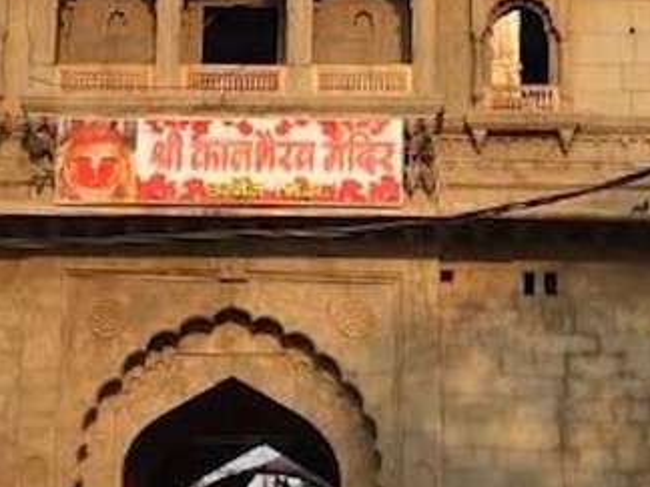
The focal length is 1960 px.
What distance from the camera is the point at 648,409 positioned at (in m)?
17.7

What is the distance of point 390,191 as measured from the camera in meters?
17.5

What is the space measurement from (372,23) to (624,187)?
9.70ft

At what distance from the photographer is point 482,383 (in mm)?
17756

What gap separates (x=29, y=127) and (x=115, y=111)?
0.81 metres

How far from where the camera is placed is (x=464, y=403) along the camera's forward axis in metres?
17.7

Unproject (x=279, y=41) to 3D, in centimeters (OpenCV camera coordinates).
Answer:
(-44, -198, 1909)

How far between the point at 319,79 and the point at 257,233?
64.0 inches

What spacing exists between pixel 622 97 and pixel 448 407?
3.32m

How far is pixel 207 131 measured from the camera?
17.7m

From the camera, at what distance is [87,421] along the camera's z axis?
58.2 feet

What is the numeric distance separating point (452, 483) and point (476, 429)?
54 cm

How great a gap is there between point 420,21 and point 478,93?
2.97 ft

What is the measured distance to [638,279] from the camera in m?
18.0

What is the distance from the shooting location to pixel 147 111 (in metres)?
17.8

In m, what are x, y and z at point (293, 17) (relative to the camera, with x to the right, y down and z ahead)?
(-0.29, -2.11, 18.14)

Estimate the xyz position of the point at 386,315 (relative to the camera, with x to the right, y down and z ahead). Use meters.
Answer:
(0.55, 0.65, 17.79)

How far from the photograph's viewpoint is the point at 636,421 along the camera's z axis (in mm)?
17666
